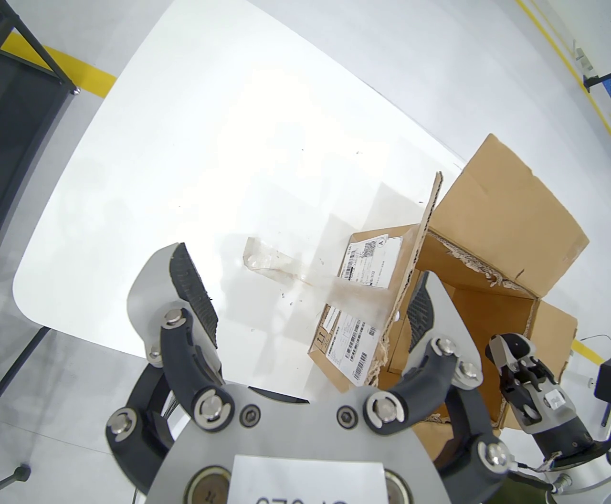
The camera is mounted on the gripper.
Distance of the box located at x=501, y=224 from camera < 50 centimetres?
Yep
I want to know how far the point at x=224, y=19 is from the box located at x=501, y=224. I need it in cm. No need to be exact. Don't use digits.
Fifty-three centimetres
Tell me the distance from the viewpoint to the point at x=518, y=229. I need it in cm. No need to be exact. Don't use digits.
Thirty centimetres
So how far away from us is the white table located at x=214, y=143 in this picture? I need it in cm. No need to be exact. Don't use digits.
Thirty-five centimetres
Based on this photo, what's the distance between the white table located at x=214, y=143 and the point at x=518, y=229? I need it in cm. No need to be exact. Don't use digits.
Forty-six centimetres
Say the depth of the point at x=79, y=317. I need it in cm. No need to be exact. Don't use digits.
Thirty centimetres
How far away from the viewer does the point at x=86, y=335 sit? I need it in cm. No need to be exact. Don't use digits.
Thirty centimetres
